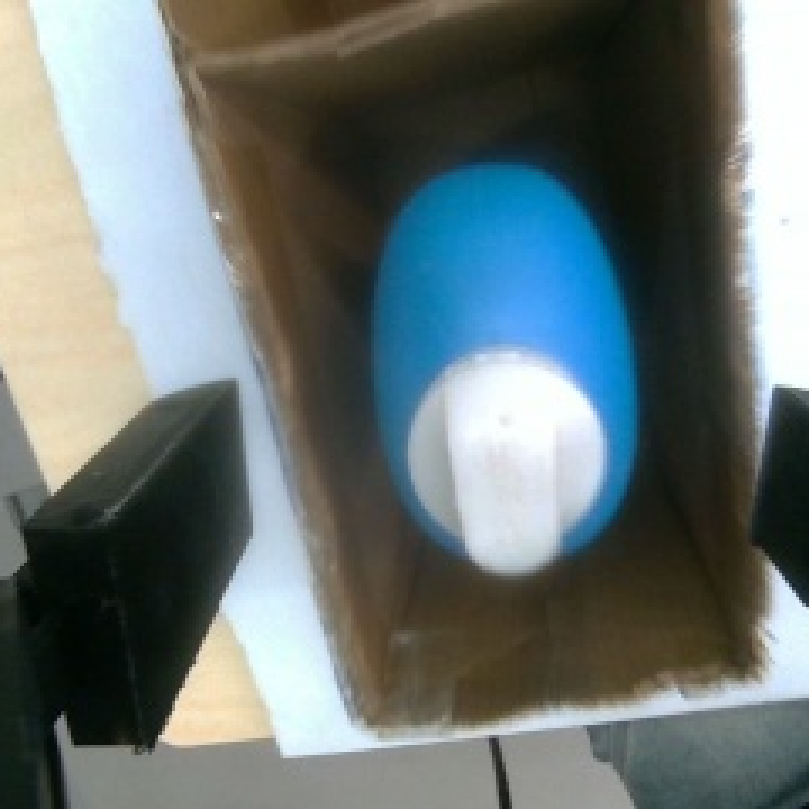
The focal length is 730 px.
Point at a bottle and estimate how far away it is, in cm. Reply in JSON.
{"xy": [503, 365], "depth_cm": 12.8}
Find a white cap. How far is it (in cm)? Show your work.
Location: (503, 436)
Opposite edges: (434, 384), (575, 524)
Apparent span = sqrt((575 - 434)**2 + (524 - 384)**2) = 199 px
Physical span ~ 3.7 cm
Depth = focal length * physical span / apparent span = 730 * 3.7 / 199 = 13.6 cm
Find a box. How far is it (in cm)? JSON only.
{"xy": [311, 139], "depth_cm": 21.0}
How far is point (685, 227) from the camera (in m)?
0.161
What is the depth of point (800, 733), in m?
0.454
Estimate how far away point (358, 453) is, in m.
0.194
